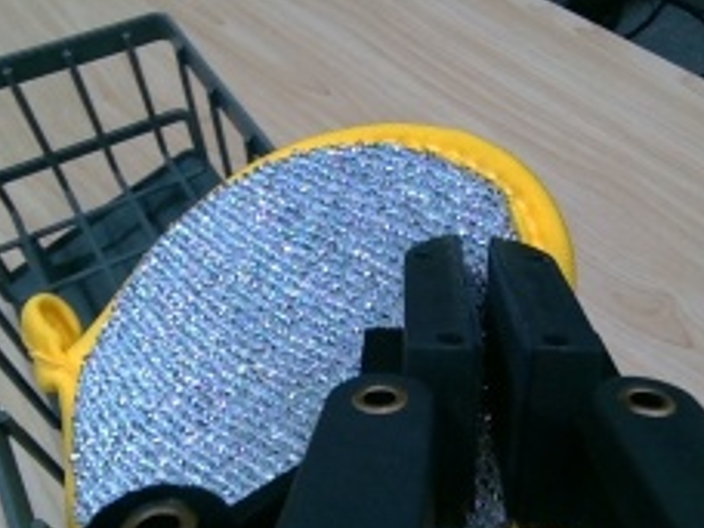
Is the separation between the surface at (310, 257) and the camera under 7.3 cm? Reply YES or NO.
NO.
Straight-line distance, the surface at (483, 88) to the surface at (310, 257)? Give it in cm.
About 27.4 cm.
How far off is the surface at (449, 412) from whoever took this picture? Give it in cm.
About 7.7 cm.
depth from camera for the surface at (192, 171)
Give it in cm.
About 27.9 cm.
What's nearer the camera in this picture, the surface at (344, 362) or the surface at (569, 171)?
The surface at (344, 362).
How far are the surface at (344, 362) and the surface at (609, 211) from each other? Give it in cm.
About 23.8 cm.
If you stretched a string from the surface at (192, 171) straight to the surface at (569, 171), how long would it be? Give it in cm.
About 18.2 cm.
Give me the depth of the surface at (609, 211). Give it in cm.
About 31.3 cm.
